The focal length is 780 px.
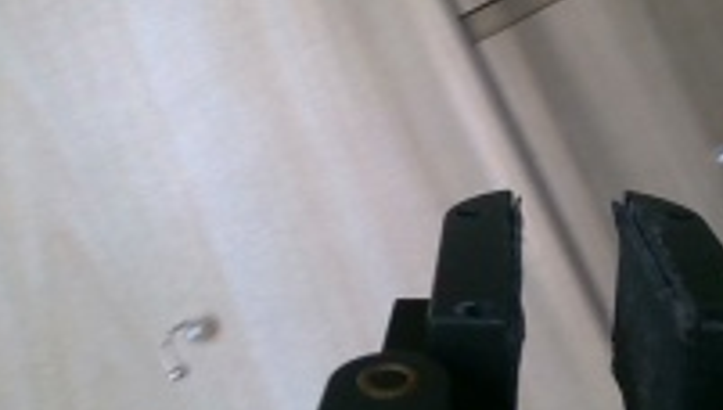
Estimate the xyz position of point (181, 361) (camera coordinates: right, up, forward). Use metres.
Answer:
(-0.043, -0.038, 0.202)

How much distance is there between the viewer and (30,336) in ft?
0.69

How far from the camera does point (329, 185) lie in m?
0.20

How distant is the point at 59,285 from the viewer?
21.0 cm

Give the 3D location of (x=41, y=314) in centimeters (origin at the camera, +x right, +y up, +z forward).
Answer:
(-7.8, -2.7, 21.0)

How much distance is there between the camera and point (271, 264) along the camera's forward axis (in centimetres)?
19.9

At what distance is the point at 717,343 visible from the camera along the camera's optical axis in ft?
0.22

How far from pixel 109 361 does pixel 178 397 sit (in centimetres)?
2.0

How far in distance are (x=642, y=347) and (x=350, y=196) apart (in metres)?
0.12

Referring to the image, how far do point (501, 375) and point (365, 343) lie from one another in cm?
12.2

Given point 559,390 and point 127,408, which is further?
point 127,408

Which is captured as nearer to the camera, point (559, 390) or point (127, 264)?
point (559, 390)

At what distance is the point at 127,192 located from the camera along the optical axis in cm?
20.8

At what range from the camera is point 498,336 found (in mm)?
72

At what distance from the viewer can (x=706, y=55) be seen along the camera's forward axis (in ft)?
0.59

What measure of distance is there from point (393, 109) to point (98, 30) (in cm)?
8.0

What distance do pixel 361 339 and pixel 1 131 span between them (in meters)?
0.11

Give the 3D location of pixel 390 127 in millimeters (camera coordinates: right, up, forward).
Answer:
(8, 19, 196)

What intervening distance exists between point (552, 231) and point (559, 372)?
0.111 feet

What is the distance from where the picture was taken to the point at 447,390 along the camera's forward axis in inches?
2.68
